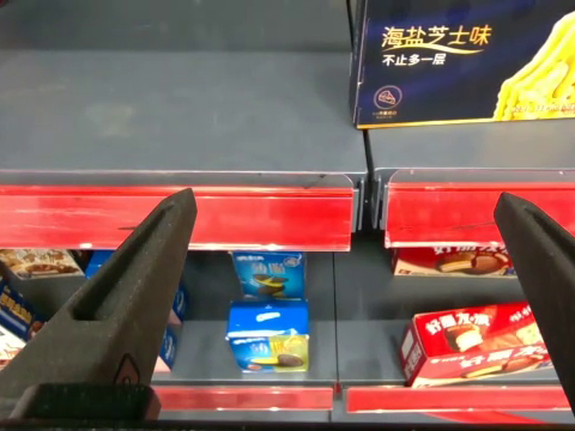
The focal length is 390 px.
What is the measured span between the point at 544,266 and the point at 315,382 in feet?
1.657

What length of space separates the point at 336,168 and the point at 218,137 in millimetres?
80

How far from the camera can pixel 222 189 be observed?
0.227 meters

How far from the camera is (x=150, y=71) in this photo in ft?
1.013

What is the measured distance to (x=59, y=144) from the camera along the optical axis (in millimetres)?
260

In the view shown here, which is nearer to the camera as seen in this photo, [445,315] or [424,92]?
[424,92]

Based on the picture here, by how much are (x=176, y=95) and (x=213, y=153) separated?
2.83 inches

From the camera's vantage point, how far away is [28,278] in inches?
25.72

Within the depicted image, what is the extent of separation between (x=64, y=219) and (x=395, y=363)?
46.9 cm

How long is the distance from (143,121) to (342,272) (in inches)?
17.50

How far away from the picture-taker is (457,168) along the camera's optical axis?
0.214 metres

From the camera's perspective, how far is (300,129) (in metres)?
0.253

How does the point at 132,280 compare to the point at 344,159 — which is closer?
the point at 132,280

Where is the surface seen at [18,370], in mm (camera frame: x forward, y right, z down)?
(70, -45, 26)

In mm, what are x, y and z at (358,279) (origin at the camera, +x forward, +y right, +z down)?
(631, 117, 104)

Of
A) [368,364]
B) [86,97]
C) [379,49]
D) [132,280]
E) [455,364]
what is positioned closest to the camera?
[132,280]

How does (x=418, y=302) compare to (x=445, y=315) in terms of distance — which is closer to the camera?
(x=445, y=315)

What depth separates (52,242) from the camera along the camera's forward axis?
0.829 feet

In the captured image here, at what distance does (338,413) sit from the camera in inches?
22.35

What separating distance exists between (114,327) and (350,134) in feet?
0.647

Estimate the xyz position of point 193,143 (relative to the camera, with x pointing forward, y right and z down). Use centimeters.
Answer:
(25.2, -5.8, -4.6)

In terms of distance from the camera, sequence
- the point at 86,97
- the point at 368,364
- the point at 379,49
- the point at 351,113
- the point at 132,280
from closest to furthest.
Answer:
the point at 132,280 → the point at 379,49 → the point at 351,113 → the point at 86,97 → the point at 368,364

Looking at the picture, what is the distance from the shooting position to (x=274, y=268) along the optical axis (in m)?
0.560
